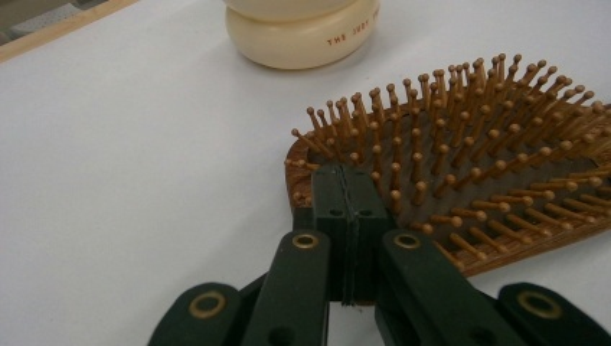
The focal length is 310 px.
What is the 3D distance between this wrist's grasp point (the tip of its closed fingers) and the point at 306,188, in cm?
1.2

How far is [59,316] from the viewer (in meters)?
0.13

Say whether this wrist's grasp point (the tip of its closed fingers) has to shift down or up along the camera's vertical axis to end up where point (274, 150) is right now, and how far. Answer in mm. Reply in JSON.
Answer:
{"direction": "up", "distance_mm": 19}

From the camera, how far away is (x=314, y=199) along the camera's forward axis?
86mm

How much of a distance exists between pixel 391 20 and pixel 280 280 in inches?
8.81

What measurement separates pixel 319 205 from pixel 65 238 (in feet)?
0.46

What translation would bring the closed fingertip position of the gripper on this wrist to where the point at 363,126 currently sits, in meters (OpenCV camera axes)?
(0.015, -0.027, 0.018)

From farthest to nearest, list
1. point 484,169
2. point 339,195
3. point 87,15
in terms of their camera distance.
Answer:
point 87,15
point 484,169
point 339,195

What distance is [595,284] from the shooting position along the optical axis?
11.2 cm

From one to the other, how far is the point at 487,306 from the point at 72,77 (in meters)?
0.29

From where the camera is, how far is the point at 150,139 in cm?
18.4

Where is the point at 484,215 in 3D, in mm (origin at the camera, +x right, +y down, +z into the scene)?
(53, 13, 92)

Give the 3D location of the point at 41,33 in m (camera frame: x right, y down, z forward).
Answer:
(-0.275, -0.144, 0.322)

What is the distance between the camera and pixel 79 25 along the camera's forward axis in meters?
0.32

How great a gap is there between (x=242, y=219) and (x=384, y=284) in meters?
0.09

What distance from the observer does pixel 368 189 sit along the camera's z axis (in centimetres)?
9.2

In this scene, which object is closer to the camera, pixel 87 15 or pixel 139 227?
pixel 139 227

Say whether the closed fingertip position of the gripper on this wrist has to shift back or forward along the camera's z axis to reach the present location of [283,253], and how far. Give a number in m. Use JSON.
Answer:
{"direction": "back", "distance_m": 0.046}

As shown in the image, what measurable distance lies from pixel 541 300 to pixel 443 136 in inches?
3.34

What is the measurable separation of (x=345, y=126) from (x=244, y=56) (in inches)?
4.99

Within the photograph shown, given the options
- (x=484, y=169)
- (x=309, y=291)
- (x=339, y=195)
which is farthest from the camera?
(x=484, y=169)

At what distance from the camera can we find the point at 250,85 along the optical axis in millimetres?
202

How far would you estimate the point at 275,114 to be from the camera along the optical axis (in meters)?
0.18

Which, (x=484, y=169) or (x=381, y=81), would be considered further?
(x=381, y=81)

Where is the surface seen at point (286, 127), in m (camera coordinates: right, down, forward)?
(-0.011, -0.026, 0.176)

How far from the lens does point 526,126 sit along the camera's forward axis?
0.411 feet

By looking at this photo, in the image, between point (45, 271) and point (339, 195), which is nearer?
point (339, 195)
